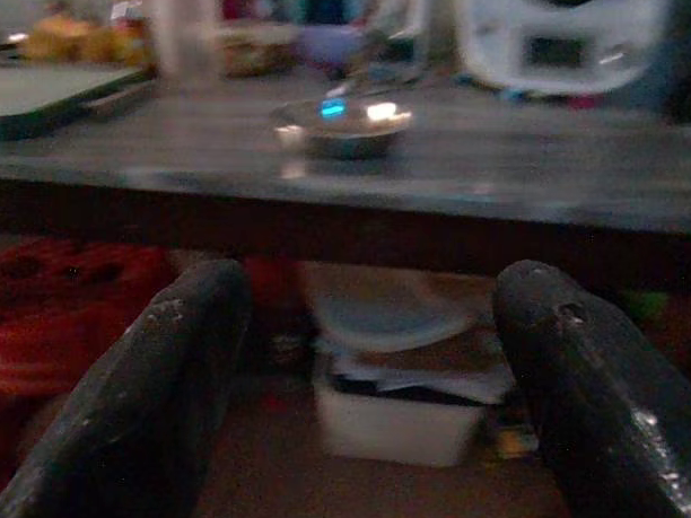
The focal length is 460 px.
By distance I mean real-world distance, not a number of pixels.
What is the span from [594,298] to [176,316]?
0.221ft

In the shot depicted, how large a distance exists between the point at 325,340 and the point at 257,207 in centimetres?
51.9

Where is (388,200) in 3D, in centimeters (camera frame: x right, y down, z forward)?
(3.6, -4.9, 38.4)

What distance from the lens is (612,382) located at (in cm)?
6.2

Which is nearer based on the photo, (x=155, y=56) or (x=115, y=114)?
(x=115, y=114)

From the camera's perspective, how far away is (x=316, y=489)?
2.768ft

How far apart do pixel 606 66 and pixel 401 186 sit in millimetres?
538

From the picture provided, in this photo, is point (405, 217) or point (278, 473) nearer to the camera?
point (405, 217)

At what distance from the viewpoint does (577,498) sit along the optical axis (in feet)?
0.222

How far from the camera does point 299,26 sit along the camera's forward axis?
2.640 feet

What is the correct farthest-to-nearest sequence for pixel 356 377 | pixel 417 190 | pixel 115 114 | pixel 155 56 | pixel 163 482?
pixel 356 377, pixel 155 56, pixel 115 114, pixel 417 190, pixel 163 482

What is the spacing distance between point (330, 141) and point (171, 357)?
0.365 m

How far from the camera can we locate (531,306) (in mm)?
82

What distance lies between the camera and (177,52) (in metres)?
0.658

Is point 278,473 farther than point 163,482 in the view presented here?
Yes

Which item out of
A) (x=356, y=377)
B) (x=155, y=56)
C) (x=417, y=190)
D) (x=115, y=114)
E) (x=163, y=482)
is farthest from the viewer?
(x=356, y=377)

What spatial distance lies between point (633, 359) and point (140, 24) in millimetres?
724

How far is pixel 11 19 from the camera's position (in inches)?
31.60

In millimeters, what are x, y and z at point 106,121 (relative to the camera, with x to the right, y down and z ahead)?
(-256, -148, 491)

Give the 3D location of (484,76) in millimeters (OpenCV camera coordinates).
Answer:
(216, -283, 708)

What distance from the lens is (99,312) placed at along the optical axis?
58.3cm

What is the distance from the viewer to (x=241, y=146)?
1.443 feet

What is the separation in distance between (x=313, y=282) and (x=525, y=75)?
1.661 feet
